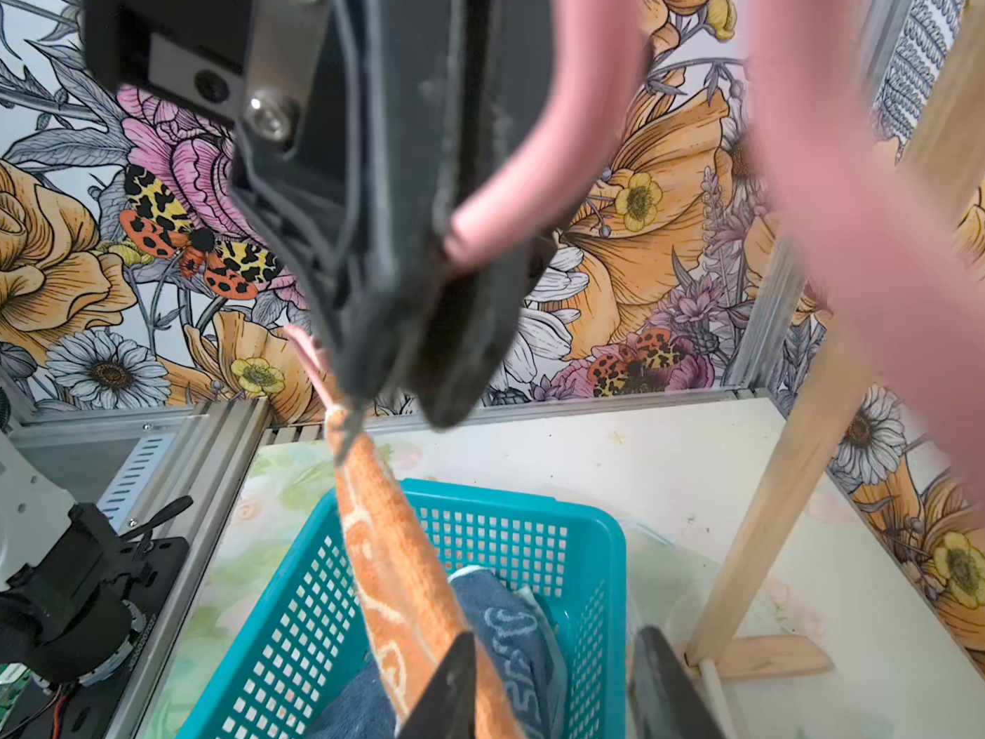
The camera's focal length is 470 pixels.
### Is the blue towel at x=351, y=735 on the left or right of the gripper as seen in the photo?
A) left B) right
A) left

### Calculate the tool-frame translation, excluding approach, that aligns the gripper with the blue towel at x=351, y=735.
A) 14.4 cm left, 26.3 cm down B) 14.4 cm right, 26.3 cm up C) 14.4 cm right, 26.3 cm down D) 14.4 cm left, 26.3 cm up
A) 14.4 cm left, 26.3 cm down

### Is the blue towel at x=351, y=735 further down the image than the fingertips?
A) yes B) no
A) yes

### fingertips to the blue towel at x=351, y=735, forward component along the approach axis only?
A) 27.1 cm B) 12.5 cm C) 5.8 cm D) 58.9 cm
B) 12.5 cm

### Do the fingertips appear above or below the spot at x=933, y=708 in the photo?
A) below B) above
B) above

